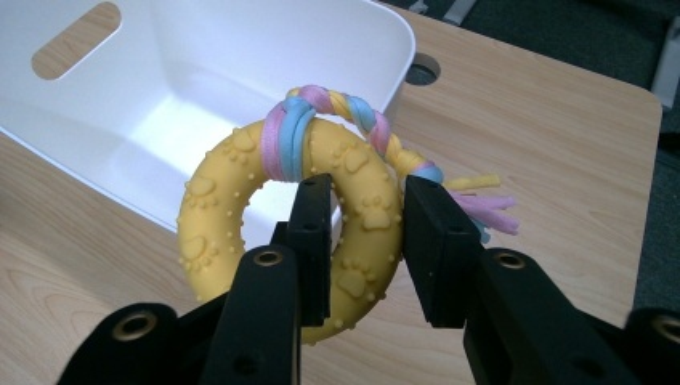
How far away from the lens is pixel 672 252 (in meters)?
0.94

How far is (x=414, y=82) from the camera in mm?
386

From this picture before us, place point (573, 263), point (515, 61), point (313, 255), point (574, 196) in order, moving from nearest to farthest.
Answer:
point (313, 255)
point (573, 263)
point (574, 196)
point (515, 61)

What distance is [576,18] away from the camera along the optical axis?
4.444 ft

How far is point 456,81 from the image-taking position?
383mm

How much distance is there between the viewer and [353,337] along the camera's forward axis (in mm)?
271

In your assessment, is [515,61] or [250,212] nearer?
[250,212]

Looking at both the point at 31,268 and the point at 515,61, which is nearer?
the point at 31,268

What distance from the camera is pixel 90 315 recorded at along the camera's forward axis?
0.925ft

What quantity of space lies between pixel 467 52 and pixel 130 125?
14.70 inches

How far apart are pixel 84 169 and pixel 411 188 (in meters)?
0.33

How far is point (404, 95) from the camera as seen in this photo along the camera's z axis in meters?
0.38

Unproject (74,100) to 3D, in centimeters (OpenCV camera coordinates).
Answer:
(-22.6, -7.8, 29.5)

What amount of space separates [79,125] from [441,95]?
1.149 ft

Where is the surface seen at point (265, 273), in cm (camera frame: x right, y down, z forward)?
(-1.4, 1.6, 6.6)

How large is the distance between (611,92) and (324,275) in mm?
439

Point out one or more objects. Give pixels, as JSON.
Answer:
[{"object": "yellow ring toy", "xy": [368, 210]}, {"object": "braided rope", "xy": [353, 113]}]

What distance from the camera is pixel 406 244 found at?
0.10 meters
